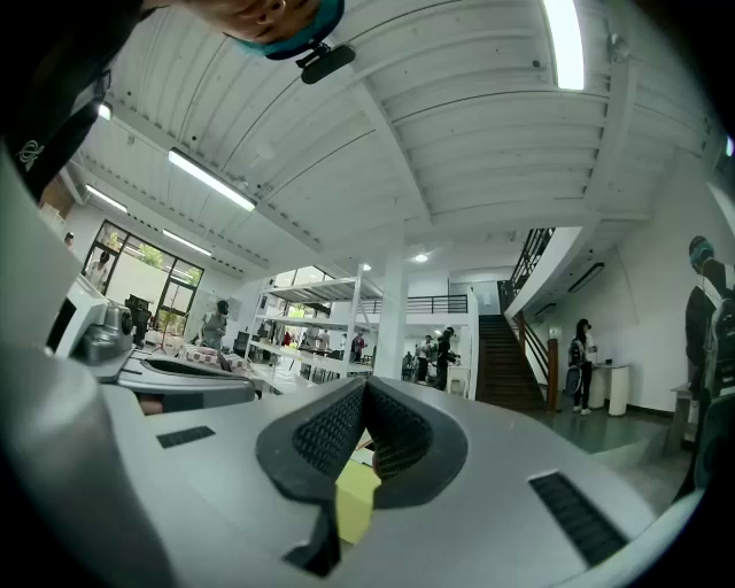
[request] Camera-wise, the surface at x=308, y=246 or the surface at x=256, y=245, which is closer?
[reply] surface at x=308, y=246
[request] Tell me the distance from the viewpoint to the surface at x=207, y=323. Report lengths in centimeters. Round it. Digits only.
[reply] 207
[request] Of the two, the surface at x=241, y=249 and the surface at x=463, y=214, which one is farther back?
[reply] surface at x=241, y=249
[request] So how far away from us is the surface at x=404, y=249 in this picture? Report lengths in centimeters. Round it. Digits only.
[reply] 203
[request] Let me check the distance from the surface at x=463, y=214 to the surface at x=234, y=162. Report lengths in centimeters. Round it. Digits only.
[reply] 272
